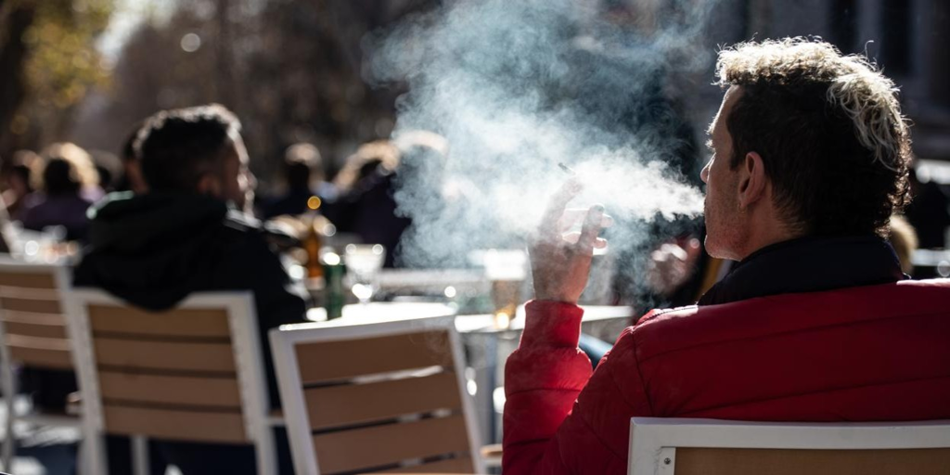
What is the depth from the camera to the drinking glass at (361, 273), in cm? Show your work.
Edge pixels: (363, 243), (363, 302)
Actual span parallel to the image plane ≈ 23.8 cm
Apparent span = 302 - 243 = 59 px
Focal length ≈ 1010 px
Depth = focal length × actual span / apparent span = 1010 × 23.8 / 59 = 407.4 cm
